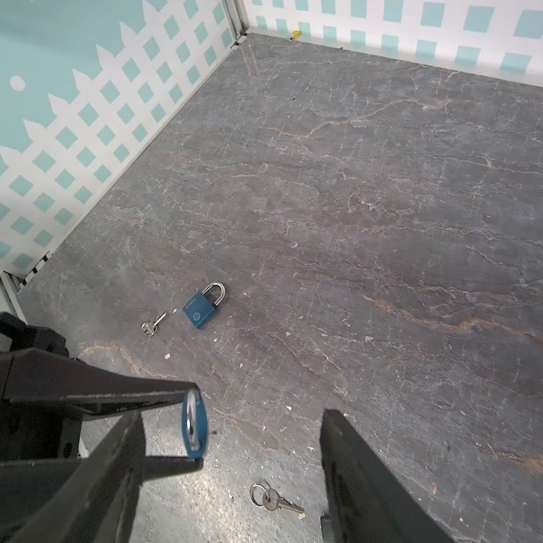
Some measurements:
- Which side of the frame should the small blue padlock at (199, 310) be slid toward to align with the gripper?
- right
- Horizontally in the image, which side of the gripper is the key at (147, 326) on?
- left
